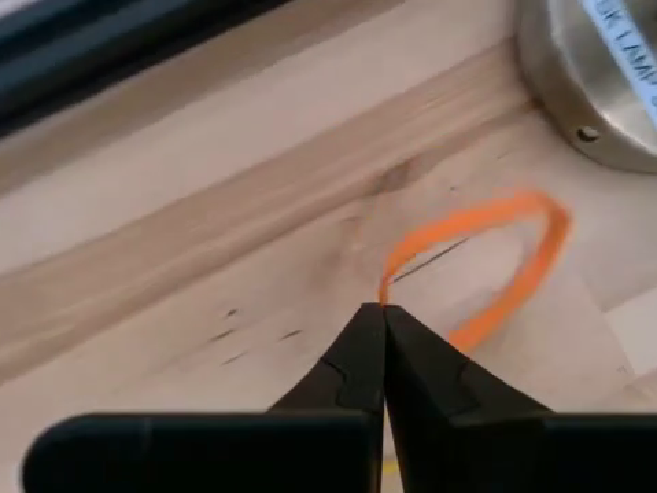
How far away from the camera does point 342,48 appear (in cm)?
14.0

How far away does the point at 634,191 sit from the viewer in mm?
135

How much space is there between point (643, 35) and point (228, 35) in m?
0.119

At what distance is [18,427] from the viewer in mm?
133

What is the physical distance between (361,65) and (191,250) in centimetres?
7.8

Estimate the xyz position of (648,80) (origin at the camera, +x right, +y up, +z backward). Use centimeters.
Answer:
(8.6, 4.5, -11.6)

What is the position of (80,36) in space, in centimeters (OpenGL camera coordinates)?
(-6.9, 5.8, -12.5)

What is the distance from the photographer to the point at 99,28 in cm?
12.6

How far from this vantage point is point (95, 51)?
0.127 meters

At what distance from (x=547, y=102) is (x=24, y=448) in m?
0.188

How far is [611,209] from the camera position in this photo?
0.135 m

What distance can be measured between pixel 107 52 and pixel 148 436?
0.128 m

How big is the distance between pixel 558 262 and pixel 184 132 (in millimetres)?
122

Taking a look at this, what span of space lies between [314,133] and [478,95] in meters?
0.053

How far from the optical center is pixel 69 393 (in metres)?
0.134

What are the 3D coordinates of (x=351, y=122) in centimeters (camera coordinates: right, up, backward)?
(0.7, 3.8, -13.8)

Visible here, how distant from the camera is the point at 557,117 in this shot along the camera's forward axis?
0.433 ft

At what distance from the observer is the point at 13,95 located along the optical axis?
0.127m
